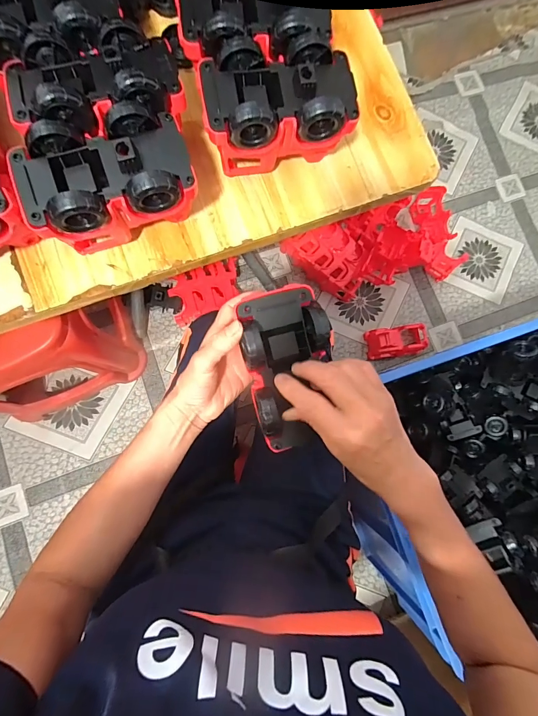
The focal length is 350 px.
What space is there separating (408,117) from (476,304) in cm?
72.1

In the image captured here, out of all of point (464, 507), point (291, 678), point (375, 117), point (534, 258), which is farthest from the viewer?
point (534, 258)

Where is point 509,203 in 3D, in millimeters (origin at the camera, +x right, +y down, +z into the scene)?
(739, -477, 1074)

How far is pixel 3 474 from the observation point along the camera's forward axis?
2.740 feet

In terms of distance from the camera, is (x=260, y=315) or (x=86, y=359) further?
(x=86, y=359)

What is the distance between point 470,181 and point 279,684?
1.29 meters

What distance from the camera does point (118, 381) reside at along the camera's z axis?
849 mm

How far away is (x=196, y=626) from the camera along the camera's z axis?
0.708 feet

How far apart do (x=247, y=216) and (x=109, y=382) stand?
0.59m

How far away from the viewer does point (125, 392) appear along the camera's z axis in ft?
2.96

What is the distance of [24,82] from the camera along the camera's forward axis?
1.042 feet

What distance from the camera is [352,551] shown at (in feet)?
1.64

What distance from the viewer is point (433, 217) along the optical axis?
100.8cm

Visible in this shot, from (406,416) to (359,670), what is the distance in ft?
2.02

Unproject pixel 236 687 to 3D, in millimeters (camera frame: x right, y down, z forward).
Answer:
(-17, 175, 185)

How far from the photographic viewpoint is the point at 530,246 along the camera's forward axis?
106.3cm

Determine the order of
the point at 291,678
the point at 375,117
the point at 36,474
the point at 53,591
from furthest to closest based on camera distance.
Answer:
the point at 36,474, the point at 375,117, the point at 53,591, the point at 291,678

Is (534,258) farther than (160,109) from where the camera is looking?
Yes

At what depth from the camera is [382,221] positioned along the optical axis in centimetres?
93.4

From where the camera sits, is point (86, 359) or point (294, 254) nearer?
point (86, 359)

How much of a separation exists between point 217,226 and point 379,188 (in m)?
0.21

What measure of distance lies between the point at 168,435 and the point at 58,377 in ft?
2.25

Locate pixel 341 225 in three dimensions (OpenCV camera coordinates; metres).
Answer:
(0.195, -0.355, 0.934)
